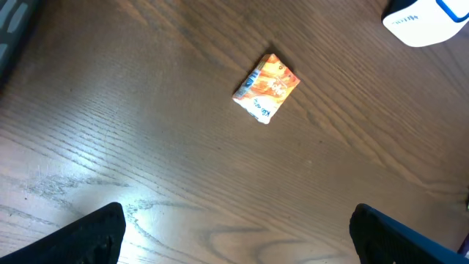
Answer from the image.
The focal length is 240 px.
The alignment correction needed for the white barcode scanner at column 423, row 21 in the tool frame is 25.5 centimeters right and 6.7 centimeters up.
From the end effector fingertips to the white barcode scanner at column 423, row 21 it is 38.7 centimeters.
